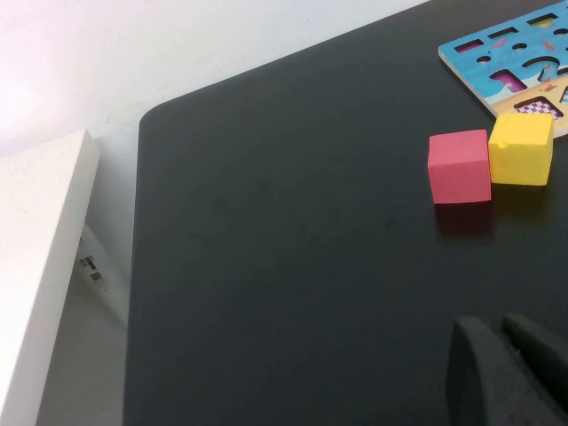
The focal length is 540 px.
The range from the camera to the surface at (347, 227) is 15.1 inches.
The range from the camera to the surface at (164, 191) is 19.4 inches.
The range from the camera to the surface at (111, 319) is 29.7 inches.
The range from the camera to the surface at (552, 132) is 13.9 inches.
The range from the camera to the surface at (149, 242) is 17.3 inches.
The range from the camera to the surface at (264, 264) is 15.0 inches.
